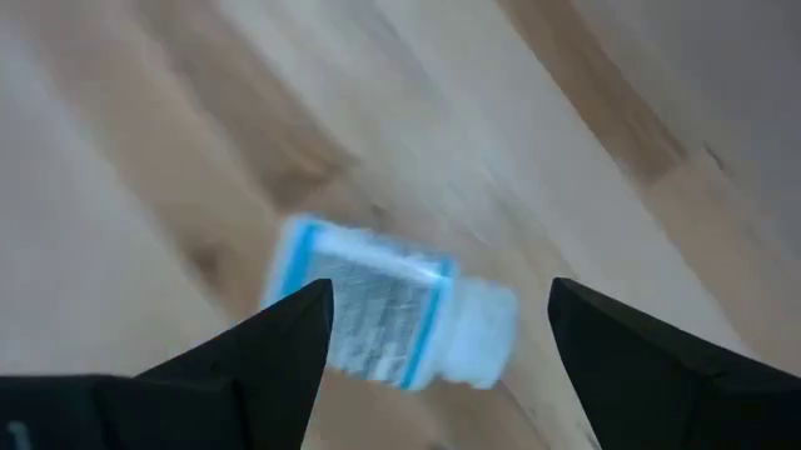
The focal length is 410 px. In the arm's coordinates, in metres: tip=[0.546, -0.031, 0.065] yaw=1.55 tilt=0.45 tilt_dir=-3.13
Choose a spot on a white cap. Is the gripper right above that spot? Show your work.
White cap: at (477, 355)
Where the gripper would land: (434, 285)
Offset right in the picture ≈ 0.019 m
Offset up in the picture ≈ -0.030 m
Picture right, in the arm's axes = (cos(yaw), sin(yaw)) = (cos(1.55), sin(1.55)) = (0.021, 1.000)
Picture up, in the arm's axes = (-sin(yaw), cos(yaw)) = (-1.000, 0.021)
Move = offset right × picture right + offset up × picture up = 0.019 × (0.021, 1.000) + (-0.030) × (-1.000, 0.021) = (0.030, 0.018) m
Goal = tip + move = (0.546, -0.031) + (0.030, 0.018) = (0.576, -0.013) m
Distance to move = √(0.030² + 0.018²) = 0.035 m
Lined up (within 0.02 m)? 0.035 ≥ 0.02, so no
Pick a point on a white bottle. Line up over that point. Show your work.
White bottle: at (396, 288)
Where the gripper would land: (434, 285)
Offset right in the picture ≈ -0.014 m
Offset up in the picture ≈ 0.002 m
Picture right, in the arm's axes = (cos(yaw), sin(yaw)) = (cos(1.55), sin(1.55)) = (0.021, 1.000)
Picture up, in the arm's axes = (-sin(yaw), cos(yaw)) = (-1.000, 0.021)
Move = offset right × picture right + offset up × picture up = -0.014 × (0.021, 1.000) + 0.002 × (-1.000, 0.021) = (-0.002, -0.014) m
Goal = tip + move = (0.546, -0.031) + (-0.002, -0.014) = (0.544, -0.045) m
Distance to move = √((-0.002)² + (-0.014)²) = 0.014 m
Already lined up (within 0.02 m)? 0.014 < 0.02, so yes
